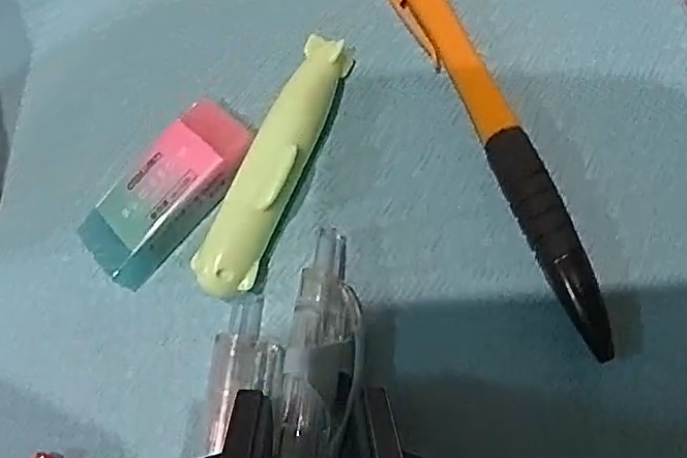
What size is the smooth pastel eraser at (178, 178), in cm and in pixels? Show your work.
Real size ≈ 4.8 cm
Endpoints: (100, 264), (235, 118)
Size in the image = √((235 − 100)² + (264 − 118)²) = 199 px
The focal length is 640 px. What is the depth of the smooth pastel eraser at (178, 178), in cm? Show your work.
Distance from the camera = focal length × real size / size in the image = 640 × 4.8 / 199 = 15.4 cm
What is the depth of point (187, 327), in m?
0.15
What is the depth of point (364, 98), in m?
0.15
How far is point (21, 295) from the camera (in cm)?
16.4
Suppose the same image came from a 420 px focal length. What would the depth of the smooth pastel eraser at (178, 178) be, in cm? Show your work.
Distance from the camera = focal length × real size / size in the image = 420 × 4.8 / 199 = 10.1 cm
